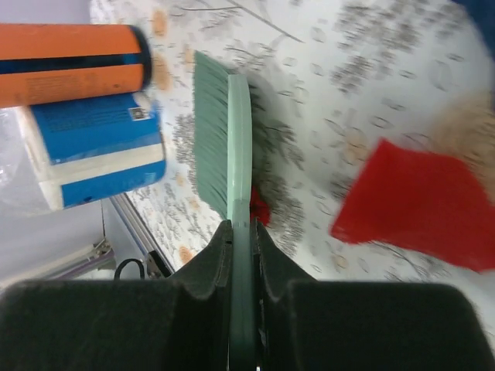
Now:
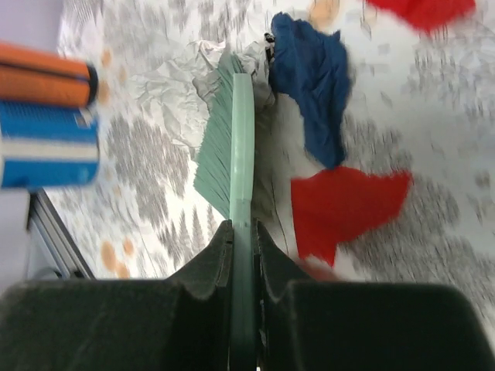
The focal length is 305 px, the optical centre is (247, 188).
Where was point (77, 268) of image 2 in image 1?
[154, 252]
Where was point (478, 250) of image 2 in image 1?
out of view
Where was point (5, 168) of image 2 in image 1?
[63, 191]
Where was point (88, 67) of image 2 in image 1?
[136, 35]
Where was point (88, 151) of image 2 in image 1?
[152, 152]
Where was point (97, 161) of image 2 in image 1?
[163, 160]
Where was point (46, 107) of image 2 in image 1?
[93, 103]
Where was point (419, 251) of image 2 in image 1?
out of view
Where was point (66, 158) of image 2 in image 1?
[128, 166]
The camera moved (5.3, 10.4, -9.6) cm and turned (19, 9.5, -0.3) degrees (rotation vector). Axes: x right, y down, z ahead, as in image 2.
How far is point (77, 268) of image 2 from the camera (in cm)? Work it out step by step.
In image 1: (154, 252)
Lens distortion: small
With the camera's turn undone = (154, 252) rotated by (-19, -9.5, 0.3) degrees = (75, 380)
Parallax in y = 380 - 268 = 112 px
Pixels from centre = 380 - 188 = 192 px
Depth = (focal length * move down - pixels from centre * move ahead) / parallax = (305 * 10.4 - 192 * (-9.6)) / 112 = (3172 - (-1843.2)) / 112 = 5015.2 / 112 = 44.8 cm
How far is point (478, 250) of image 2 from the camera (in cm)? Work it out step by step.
In image 1: out of view, so can't triangulate
Depth ~ 14.1 cm
